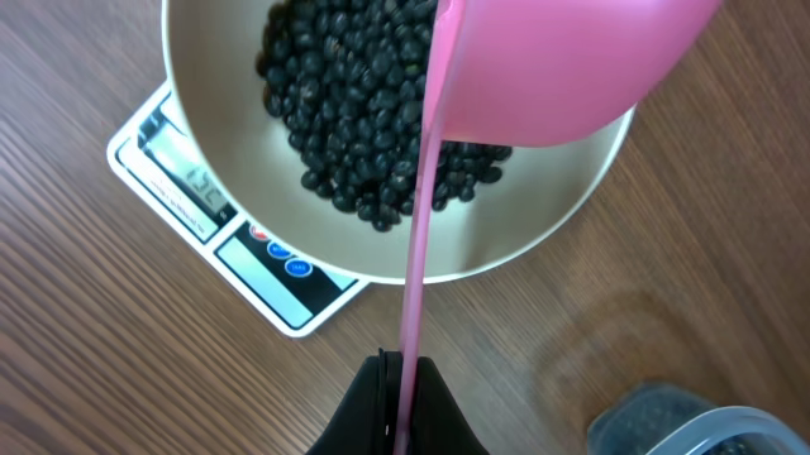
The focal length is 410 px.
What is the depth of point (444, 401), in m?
0.070
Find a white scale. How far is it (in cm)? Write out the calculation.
Location: (296, 292)
Endpoints: (130, 117), (329, 316)
Apparent span = √((329 − 130)² + (316 − 117)²) = 281 px
Real span ≈ 15.3 cm
Depth = focal length × real span / apparent span = 410 × 15.3 / 281 = 22.3 cm
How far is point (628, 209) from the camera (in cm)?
26.8
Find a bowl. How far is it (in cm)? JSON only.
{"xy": [487, 229], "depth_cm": 17.9}
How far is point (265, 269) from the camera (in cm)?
23.6
